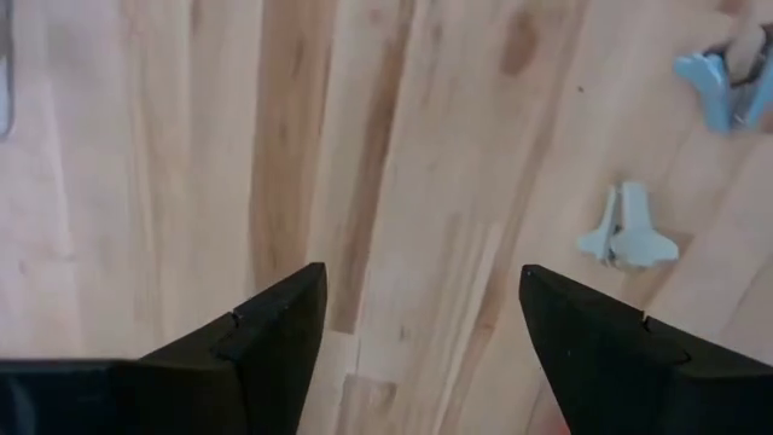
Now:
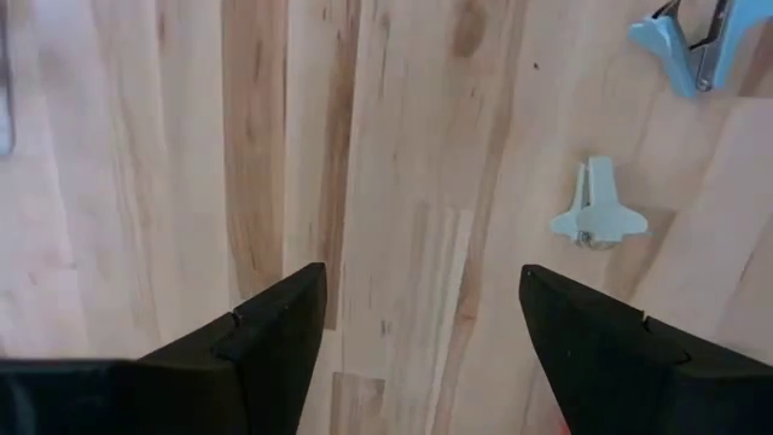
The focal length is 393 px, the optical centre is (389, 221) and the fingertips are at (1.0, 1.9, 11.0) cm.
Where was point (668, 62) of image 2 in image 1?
[710, 98]
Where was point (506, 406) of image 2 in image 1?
[513, 412]
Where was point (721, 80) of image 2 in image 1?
[754, 118]
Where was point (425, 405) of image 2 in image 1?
[435, 408]
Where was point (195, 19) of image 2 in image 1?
[233, 12]
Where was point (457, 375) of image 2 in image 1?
[469, 380]
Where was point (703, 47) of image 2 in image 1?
[743, 87]
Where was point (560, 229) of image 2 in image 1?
[587, 247]
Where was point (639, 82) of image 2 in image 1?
[677, 115]
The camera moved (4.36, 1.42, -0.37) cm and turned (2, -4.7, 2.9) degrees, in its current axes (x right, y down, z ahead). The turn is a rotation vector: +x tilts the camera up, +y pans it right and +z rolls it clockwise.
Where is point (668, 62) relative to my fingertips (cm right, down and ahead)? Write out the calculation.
In image 1: (710, 98)
Lens distortion: small
Without the rotation = (710, 98) rotated by (-2, 4.7, -2.9) degrees = (757, 87)
Disparity in x = 757 - 668 = 89 px
Pixels from centre = 757 - 389 = 368 px
Depth = (focal length * move right - pixels from centre * move ahead) / disparity = (393 * 4.36 - 368 * (-0.37)) / 89 = (1713.48 - (-136.16)) / 89 = 1849.64 / 89 = 20.8 cm
Right of the camera ≈ 15.0 cm
Down from the camera ≈ -8.6 cm
Offset = (right, down, depth) - fingertips = (15.0, -8.6, 20.8) - (1.0, 1.9, 11.0) = (14.0, -10.5, 9.8) cm
Between the fingers? no
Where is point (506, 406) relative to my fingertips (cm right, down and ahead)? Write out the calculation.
In image 1: (513, 412)
Lens distortion: small
Without the rotation = (513, 412) rotated by (-2, 4.7, -2.9) degrees = (563, 428)
Disparity in x = 563 - 506 = 57 px
Pixels from centre = 563 - 389 = 174 px
Depth = (focal length * move right - pixels from centre * move ahead) / disparity = (393 * 4.36 - 174 * (-0.37)) / 57 = (1713.48 - (-64.38)) / 57 = 1777.86 / 57 = 31.2 cm
Right of the camera ≈ 9.4 cm
Down from the camera ≈ 14.8 cm
Offset = (right, down, depth) - fingertips = (9.4, 14.8, 31.2) - (1.0, 1.9, 11.0) = (8.4, 12.9, 20.2) cm
Between the fingers? no
